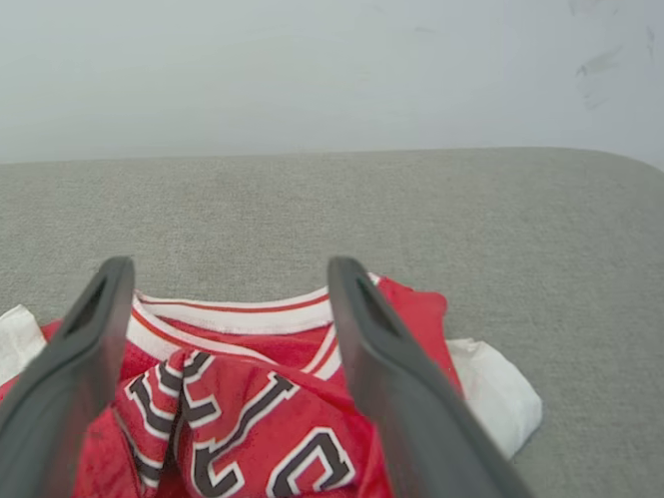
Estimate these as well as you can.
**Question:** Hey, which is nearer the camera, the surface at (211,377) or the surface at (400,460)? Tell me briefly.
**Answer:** Looks like the surface at (400,460).

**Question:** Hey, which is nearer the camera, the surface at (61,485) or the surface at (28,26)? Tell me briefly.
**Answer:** Looks like the surface at (61,485).

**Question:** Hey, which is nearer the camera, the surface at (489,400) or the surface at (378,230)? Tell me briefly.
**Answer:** Looks like the surface at (489,400).

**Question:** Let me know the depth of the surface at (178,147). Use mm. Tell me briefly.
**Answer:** I'd say 651 mm.

